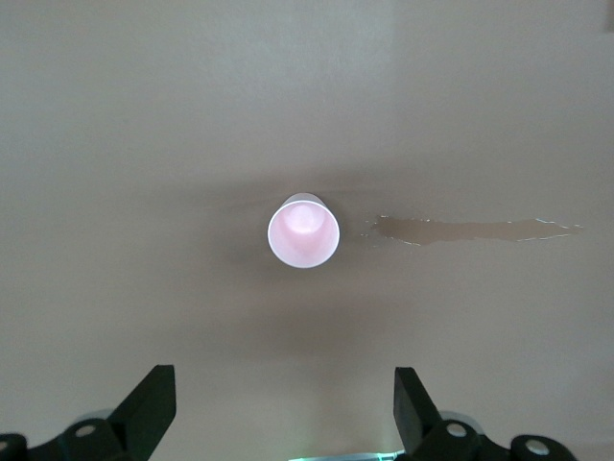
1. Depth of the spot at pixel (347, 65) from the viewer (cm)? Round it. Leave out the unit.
42
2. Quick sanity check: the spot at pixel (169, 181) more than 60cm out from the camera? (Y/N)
N
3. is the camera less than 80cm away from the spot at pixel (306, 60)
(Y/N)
Y
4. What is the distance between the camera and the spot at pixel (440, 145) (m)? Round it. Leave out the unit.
0.45
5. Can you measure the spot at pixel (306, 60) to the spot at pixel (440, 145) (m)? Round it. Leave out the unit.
0.19
